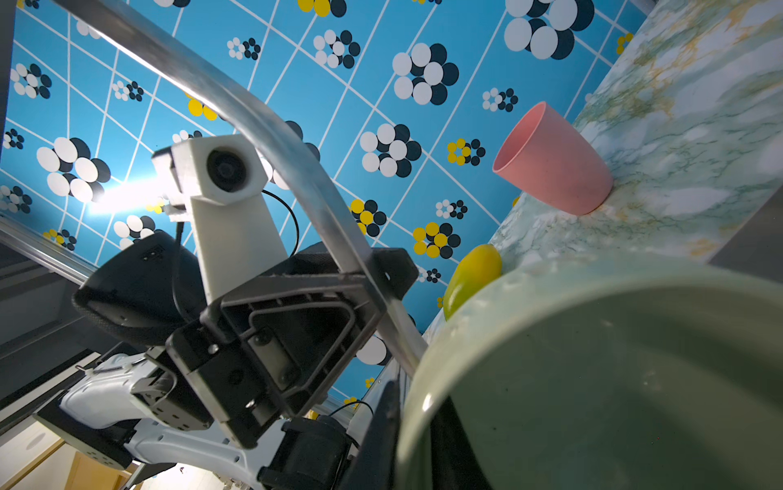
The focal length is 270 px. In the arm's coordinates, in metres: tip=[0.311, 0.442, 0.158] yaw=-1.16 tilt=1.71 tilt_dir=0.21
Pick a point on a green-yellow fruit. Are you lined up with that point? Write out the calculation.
Green-yellow fruit: pixel (479, 268)
Going straight down, the gripper lands: below the picture
Error right in the picture ≈ 0.018 m
Error up in the picture ≈ 0.277 m
Picture right, in the arm's axes = (cos(yaw), sin(yaw)) = (cos(-1.16), sin(-1.16)) = (0.399, -0.917)
Picture up, in the arm's axes = (-sin(yaw), cos(yaw)) = (0.917, 0.399)
Move = error right × picture right + error up × picture up = 0.018 × (0.399, -0.917) + 0.277 × (0.917, 0.399) = (0.261, 0.094) m
Goal = tip + move = (0.311, 0.442) + (0.261, 0.094) = (0.572, 0.536) m
Distance to move = √(0.261² + 0.094²) = 0.277 m
Lined up (within 0.02 m)? 0.277 ≥ 0.02, so no
